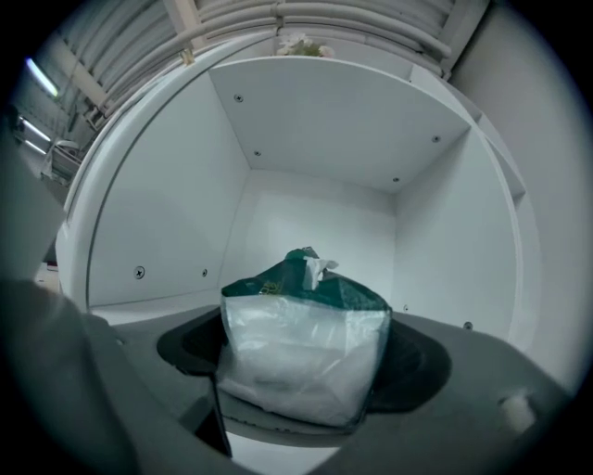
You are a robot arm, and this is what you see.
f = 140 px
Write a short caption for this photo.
Green and white bag in front of a white shelf

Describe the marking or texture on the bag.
Its lower part is whitish and wrinkled, below a dark green band with a small yellowish-green marking.

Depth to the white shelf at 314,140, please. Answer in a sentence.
From the lens, the white shelf at 314,140 is about 24.3 cm away.

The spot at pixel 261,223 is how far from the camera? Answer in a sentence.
Looking through the camera, the spot at pixel 261,223 is about 32.2 cm away.

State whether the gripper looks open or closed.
The gripper looks open, with its dark jaws spread apart on either side of the bag.

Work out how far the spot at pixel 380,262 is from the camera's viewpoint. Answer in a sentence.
The distance between the lens and the spot at pixel 380,262 is 31.2 cm.

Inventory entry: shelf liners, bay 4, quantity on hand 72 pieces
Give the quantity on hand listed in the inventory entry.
72 pieces

